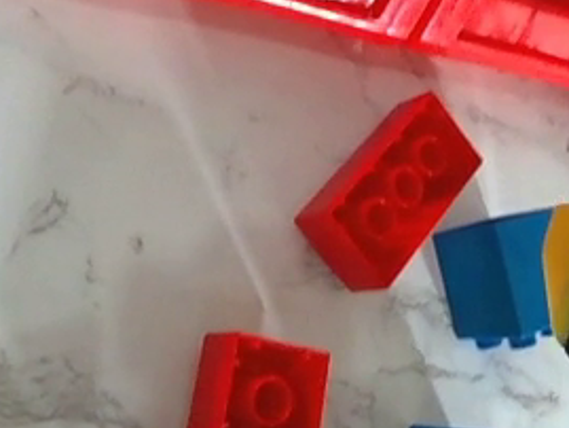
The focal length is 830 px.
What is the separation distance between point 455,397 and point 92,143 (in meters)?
0.153

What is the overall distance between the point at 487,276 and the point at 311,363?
76mm

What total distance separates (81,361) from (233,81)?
0.314ft

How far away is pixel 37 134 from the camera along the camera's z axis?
8.98 inches

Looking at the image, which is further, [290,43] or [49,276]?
[290,43]

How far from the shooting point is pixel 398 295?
286 millimetres

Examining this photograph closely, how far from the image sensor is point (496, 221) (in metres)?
0.283

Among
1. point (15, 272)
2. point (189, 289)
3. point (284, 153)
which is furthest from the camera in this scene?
point (284, 153)

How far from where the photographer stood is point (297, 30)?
0.913 feet

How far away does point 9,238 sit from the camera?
0.221 m

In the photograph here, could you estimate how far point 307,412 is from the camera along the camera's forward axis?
237 mm

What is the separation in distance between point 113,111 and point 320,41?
0.266 ft

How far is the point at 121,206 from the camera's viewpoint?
23.8 cm

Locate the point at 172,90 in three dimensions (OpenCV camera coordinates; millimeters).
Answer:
(-34, -38, 251)

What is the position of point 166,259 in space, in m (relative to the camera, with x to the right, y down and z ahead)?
(-0.034, 0.013, 0.243)

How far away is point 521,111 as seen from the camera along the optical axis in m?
0.332

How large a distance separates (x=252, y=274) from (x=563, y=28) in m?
0.143

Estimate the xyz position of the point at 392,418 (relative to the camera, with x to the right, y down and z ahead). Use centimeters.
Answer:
(3.6, 6.6, 27.8)

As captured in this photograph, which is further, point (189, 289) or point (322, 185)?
point (322, 185)

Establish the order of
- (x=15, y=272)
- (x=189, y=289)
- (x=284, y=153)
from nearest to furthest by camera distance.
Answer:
(x=15, y=272) < (x=189, y=289) < (x=284, y=153)

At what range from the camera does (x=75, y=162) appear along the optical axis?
23.2 cm

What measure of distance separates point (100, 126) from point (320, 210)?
70 millimetres
